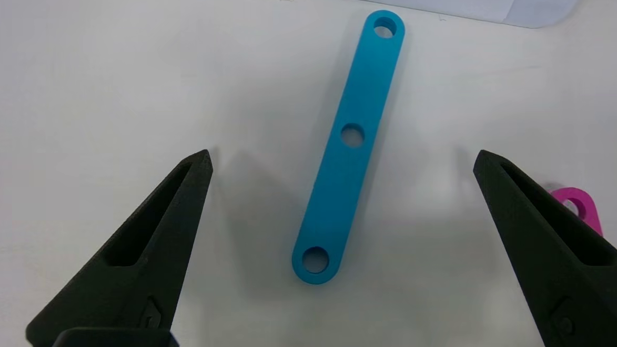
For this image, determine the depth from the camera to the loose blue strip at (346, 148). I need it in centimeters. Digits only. 13.9
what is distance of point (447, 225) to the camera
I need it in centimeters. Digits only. 14.2
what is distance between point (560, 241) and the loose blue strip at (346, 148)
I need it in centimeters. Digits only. 7.8
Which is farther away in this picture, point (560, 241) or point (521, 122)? point (521, 122)
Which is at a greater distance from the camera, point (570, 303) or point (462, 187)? point (462, 187)
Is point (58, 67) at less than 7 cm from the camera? No
